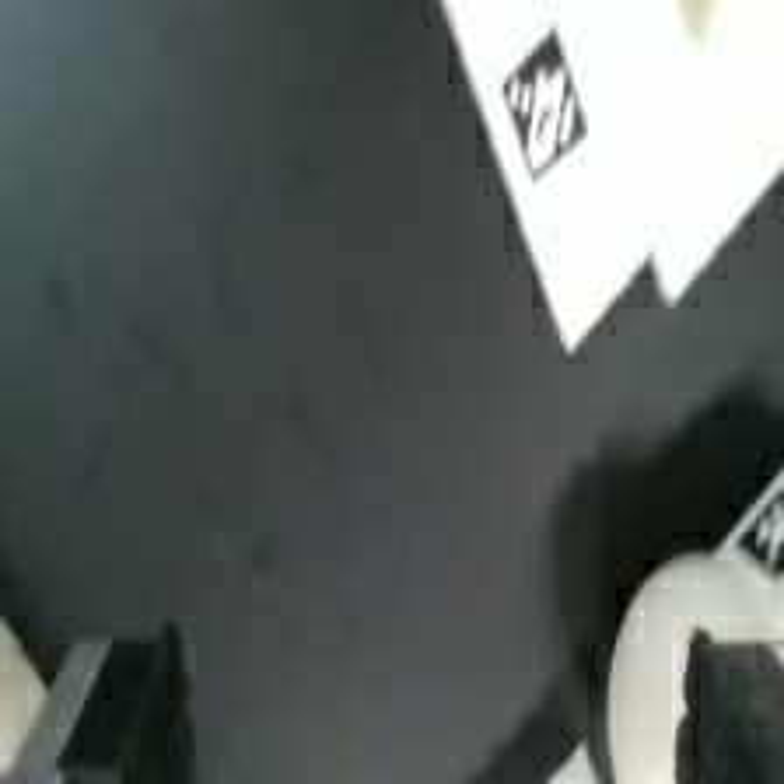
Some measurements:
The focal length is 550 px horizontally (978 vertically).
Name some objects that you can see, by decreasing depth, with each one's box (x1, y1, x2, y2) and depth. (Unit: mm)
1. white round object: [609, 553, 784, 784]; 172 mm
2. white paper sheet: [651, 0, 784, 304]; 114 mm

